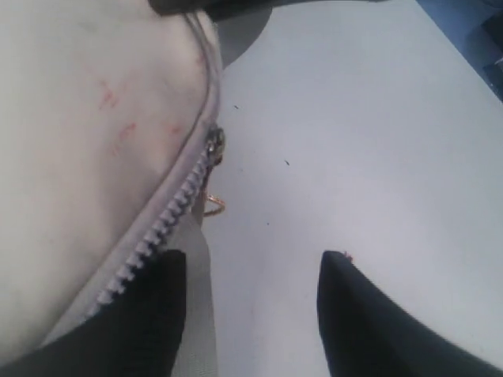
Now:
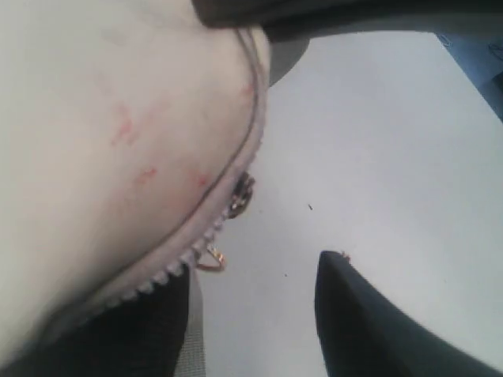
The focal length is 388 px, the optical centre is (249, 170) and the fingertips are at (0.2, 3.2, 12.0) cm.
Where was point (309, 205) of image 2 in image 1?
[286, 160]
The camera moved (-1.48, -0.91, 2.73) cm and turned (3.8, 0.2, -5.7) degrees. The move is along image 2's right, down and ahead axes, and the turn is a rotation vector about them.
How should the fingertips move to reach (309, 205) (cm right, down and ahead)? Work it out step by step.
In image 1: (286, 160)
Lens distortion: small
Without the rotation = (286, 160) rotated by (-3.8, -0.2, 5.7) degrees = (284, 189)
Parallax in x = 284 − 309 = -25 px
Pixels from centre = 284 − 249 = 35 px
Depth = (focal length × move right − pixels from centre × move ahead) ÷ parallax = (388 × (-1.48) − 35 × 2.73) ÷ (-25) = (-574.24 − 95.55) ÷ (-25) = -669.79 ÷ (-25) = 26.8 cm
Right of the camera = (x − centre x) × depth ÷ focal length = (309 − 249) × 26.8 ÷ 388 = 4.1 cm
Down from the camera = (y − centre y) × depth ÷ focal length = (205 − 170) × 26.8 ÷ 388 = 2.4 cm
Offset = (right, down, depth) − fingertips = (4.1, 2.4, 26.8) − (0.2, 3.2, 12.0) = (3.9, -0.8, 14.8) cm
If I closed now, would that point be between the fingertips? no
